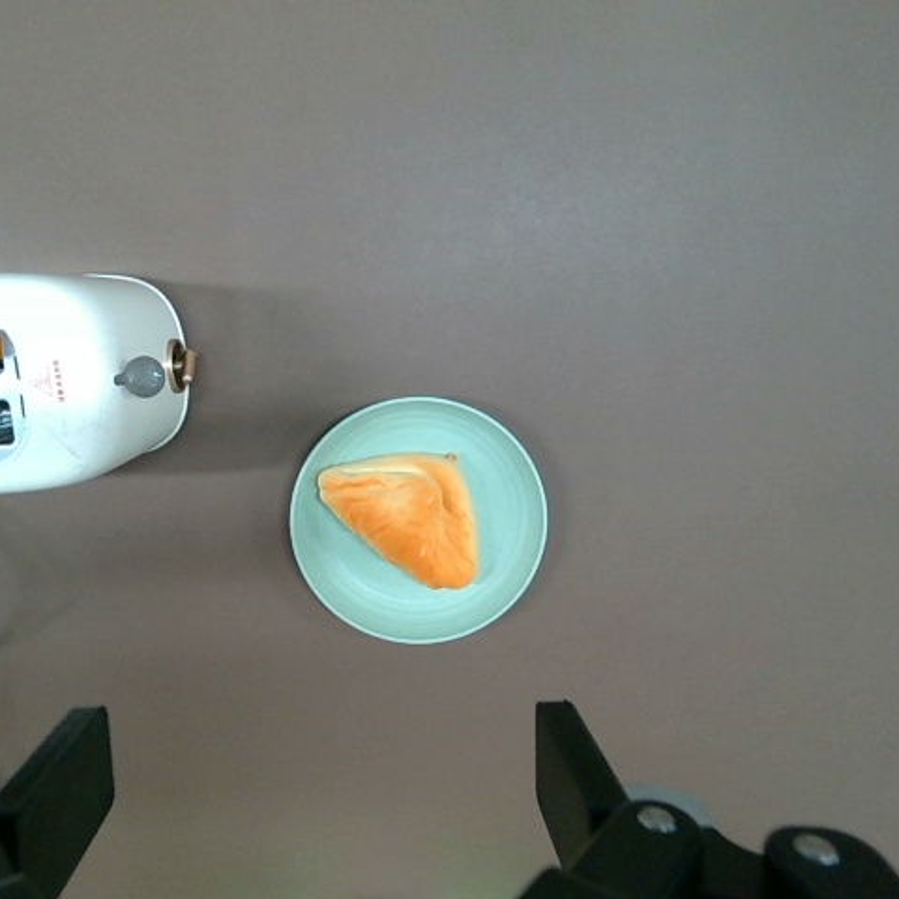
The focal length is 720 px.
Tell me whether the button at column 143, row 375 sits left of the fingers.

Yes

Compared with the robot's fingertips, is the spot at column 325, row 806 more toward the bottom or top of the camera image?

The spot at column 325, row 806 is nearer the bottom of the camera image than the robot's fingertips.

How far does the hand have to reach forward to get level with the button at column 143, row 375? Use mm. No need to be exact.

About 276 mm, forward only.

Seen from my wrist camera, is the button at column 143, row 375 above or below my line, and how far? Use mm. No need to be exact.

Move 63 mm up.

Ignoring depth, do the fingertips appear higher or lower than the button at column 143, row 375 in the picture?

In the picture, the fingertips appear lower than the button at column 143, row 375.

